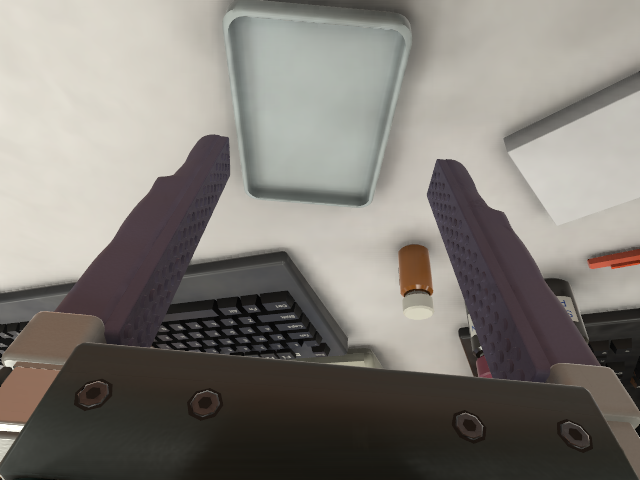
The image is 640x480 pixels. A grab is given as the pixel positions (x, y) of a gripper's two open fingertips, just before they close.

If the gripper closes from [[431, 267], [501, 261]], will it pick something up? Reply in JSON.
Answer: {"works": false, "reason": "finger_hits_object"}

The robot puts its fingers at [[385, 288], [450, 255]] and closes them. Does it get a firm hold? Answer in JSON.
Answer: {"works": true}

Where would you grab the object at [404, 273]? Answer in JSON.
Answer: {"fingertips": [[382, 275], [447, 270]]}

